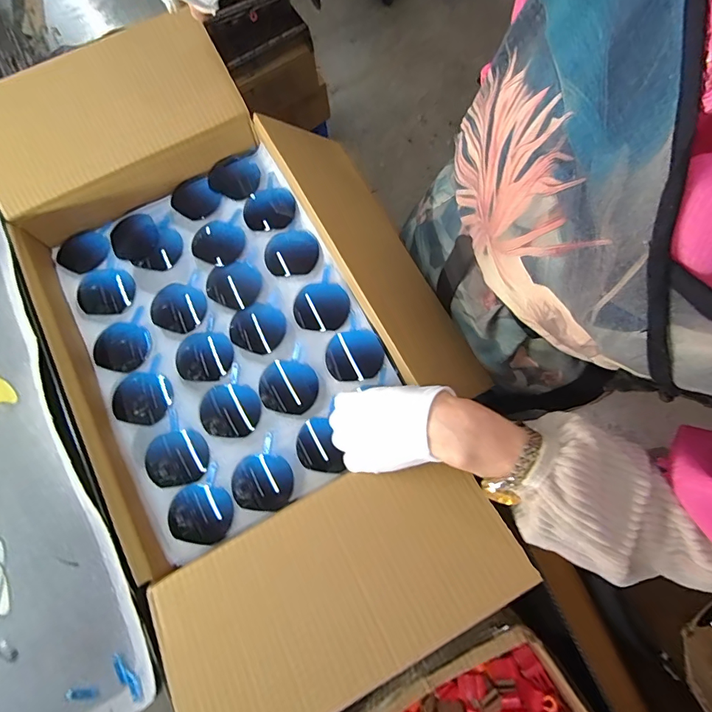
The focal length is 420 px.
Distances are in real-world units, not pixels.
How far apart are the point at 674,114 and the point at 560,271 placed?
7.9 centimetres

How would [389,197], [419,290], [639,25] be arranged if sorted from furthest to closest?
[389,197]
[419,290]
[639,25]

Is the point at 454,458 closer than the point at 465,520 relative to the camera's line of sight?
Yes

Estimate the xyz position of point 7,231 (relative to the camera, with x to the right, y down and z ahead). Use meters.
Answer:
(-0.381, -0.135, 0.453)

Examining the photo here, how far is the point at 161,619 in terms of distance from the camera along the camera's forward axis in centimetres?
34.5

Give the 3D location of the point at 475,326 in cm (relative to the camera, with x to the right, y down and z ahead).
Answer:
(12.3, -3.0, 42.8)

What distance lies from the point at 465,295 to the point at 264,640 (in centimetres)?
35.1

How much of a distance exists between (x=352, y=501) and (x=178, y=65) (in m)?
0.514

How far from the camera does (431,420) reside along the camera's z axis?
32.6cm

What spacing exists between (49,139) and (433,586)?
0.601 metres

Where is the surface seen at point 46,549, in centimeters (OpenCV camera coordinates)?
(-27.7, 17.3, 37.2)

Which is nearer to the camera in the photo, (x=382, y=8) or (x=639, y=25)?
(x=639, y=25)

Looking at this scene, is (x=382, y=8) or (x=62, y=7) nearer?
(x=62, y=7)

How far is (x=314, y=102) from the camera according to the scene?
3.891ft

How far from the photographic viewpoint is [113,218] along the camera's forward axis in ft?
1.686

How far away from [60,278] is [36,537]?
284mm

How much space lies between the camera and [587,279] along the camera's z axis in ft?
0.655

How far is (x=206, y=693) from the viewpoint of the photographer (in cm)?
31.6

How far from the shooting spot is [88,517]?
1.242ft

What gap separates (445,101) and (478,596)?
1.691 metres

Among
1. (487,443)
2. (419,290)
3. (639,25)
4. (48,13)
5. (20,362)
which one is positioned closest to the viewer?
(639,25)

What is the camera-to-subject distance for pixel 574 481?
283 millimetres

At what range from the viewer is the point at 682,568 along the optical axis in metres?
0.290
